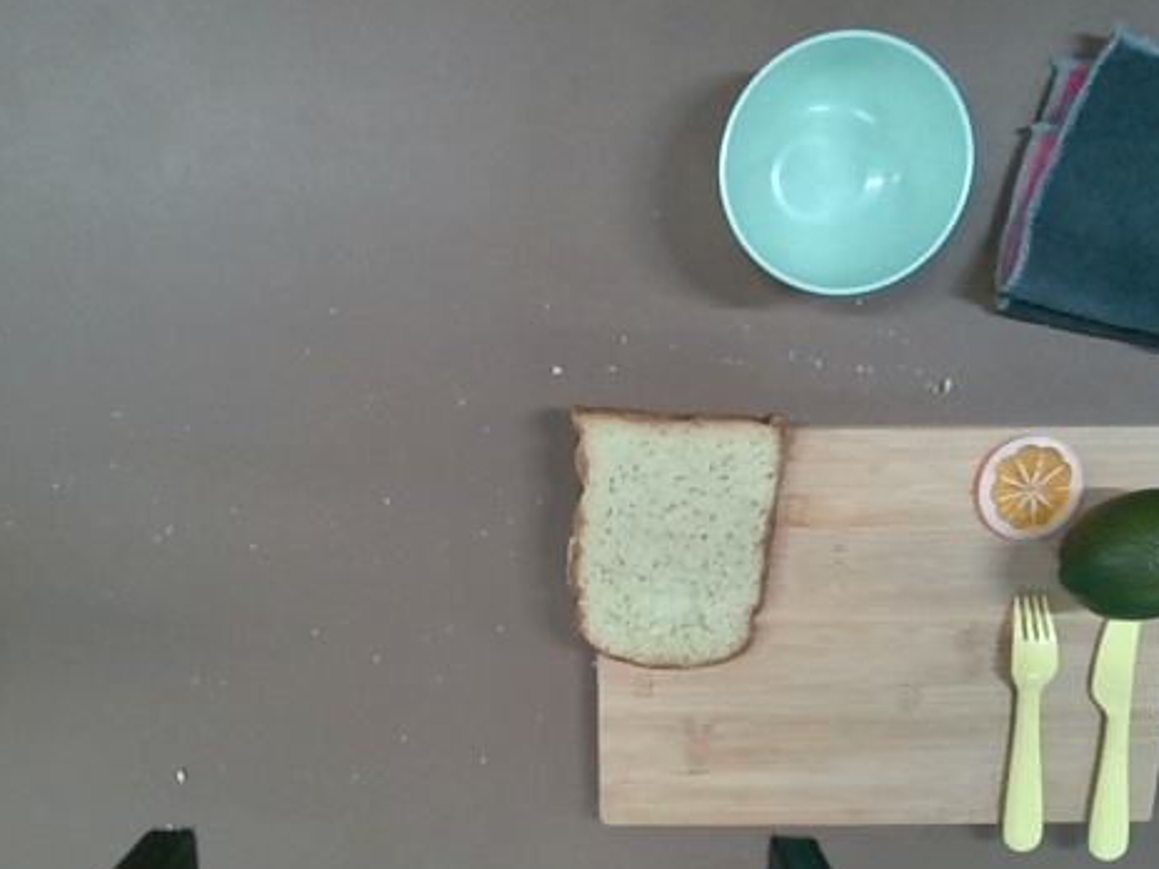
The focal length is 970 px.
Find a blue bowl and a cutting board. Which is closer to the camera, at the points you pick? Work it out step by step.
Blue bowl: pixel (845, 143), depth ≈ 49.0 cm
Cutting board: pixel (863, 715), depth ≈ 56.0 cm
Compare the depths: 49.0 < 56.0
Closer: blue bowl
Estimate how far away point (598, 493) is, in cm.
51.7
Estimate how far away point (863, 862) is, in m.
0.594
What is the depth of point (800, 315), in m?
0.526
